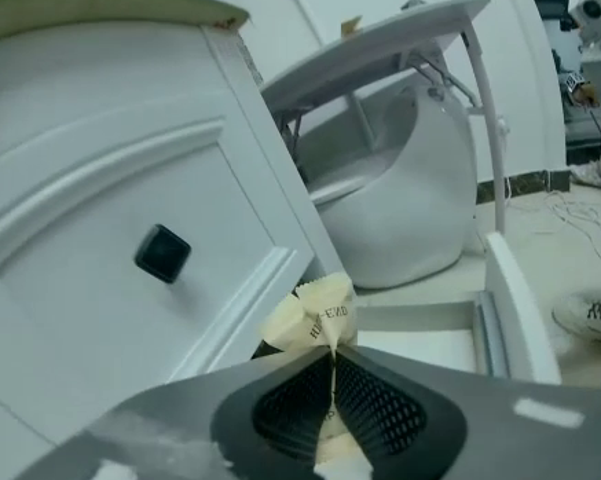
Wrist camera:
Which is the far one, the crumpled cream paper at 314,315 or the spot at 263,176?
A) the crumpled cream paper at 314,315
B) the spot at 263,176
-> B
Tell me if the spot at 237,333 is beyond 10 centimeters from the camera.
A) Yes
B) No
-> A
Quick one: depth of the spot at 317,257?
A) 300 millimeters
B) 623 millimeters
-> A
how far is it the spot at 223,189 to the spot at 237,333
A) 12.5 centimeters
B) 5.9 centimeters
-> A
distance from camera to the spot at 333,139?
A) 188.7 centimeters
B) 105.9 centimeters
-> B
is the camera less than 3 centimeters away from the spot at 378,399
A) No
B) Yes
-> A
